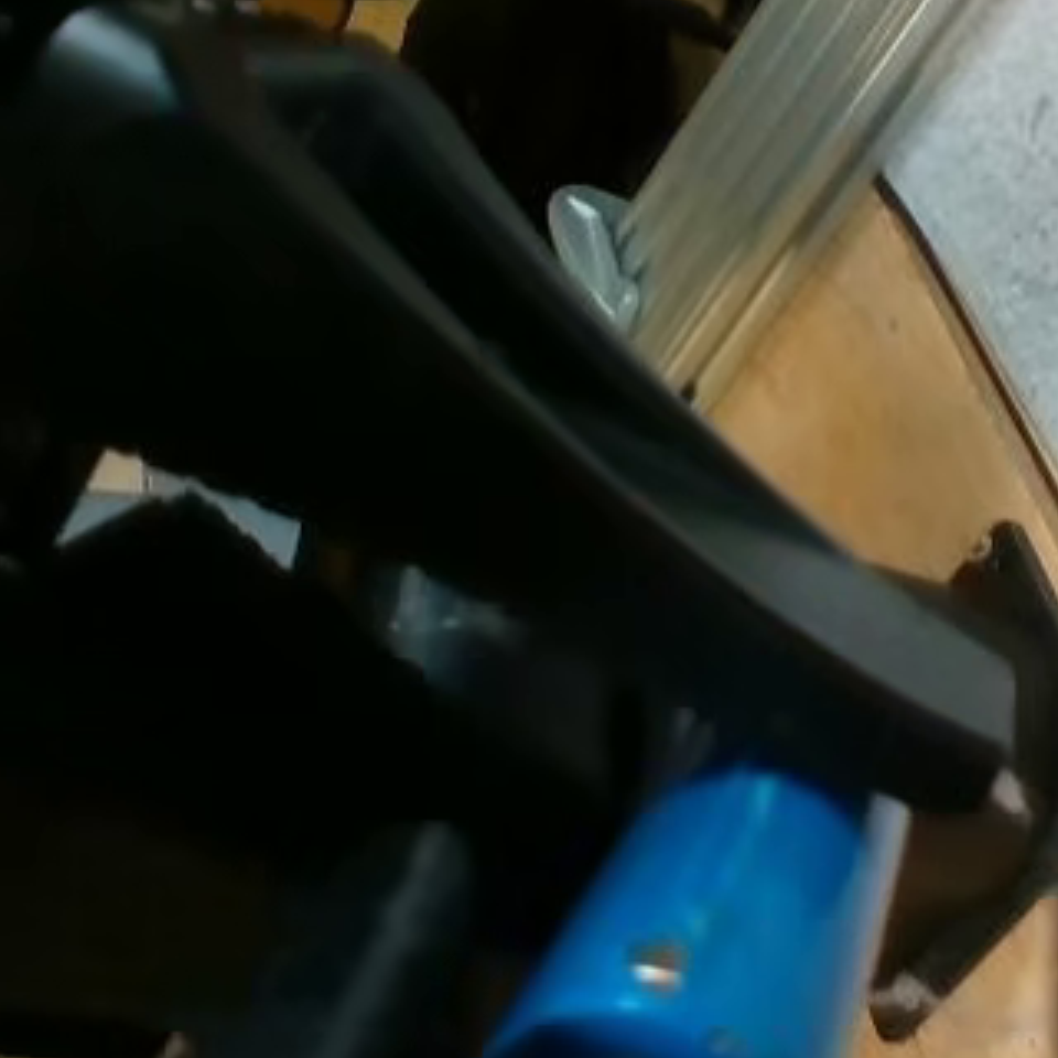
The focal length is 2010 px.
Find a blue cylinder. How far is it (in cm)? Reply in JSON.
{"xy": [695, 996], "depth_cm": 10.3}
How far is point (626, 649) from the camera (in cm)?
13.2
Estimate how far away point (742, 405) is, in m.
0.581
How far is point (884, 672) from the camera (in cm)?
13.4
